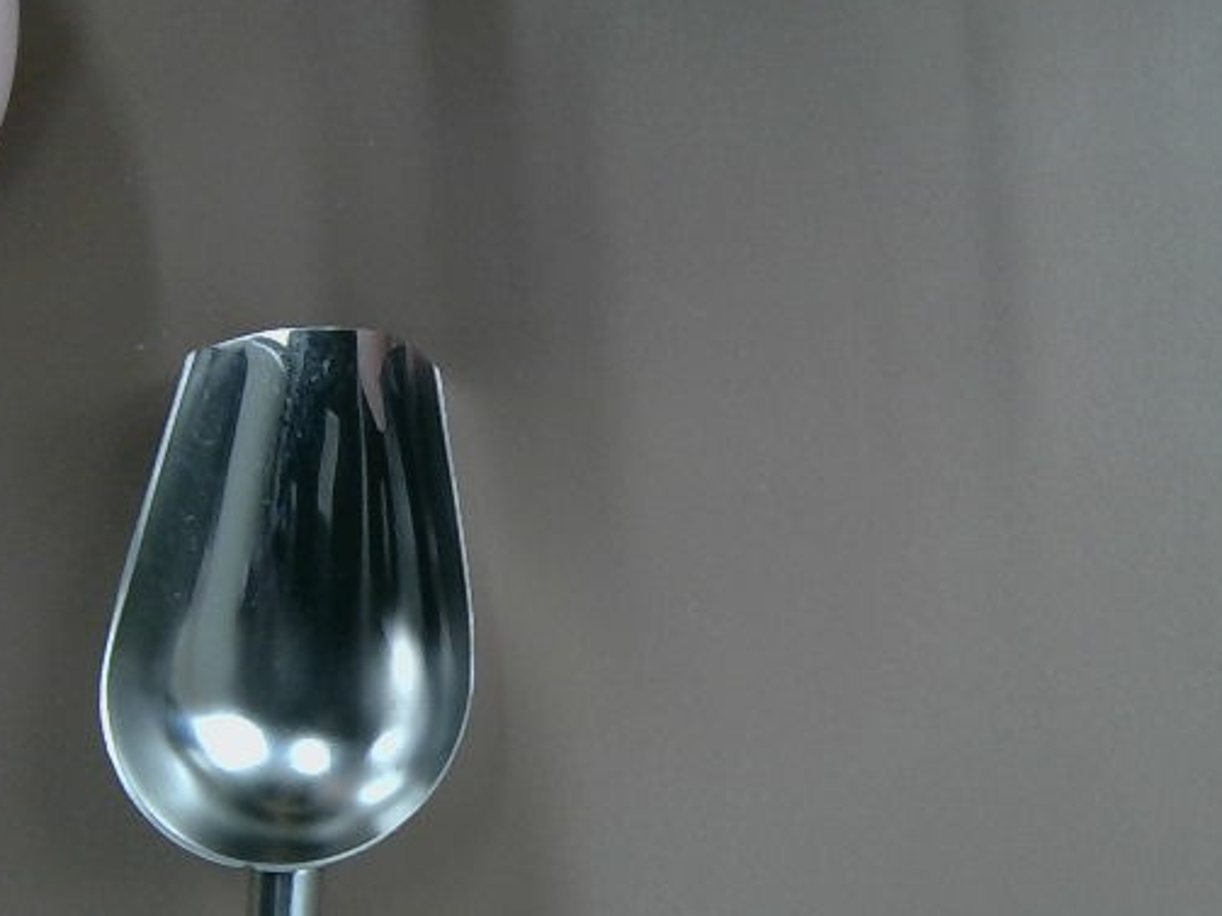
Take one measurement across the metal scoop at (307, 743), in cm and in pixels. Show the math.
Physical size ≈ 9.3 cm
Opposite edges: (100, 696), (444, 774)
Size in the image = √((444 - 100)² + (774 - 696)²) = 353 px
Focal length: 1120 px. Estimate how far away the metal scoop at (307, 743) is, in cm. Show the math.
Depth = focal length × physical size / size in the image = 1120 × 9.3 / 353 = 29.5 cm
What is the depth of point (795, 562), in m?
0.327
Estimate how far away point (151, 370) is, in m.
0.330
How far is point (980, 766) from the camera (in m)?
0.330
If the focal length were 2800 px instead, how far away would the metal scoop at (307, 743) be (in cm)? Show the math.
Depth = focal length × physical size / size in the image = 2800 × 9.3 / 353 = 73.8 cm
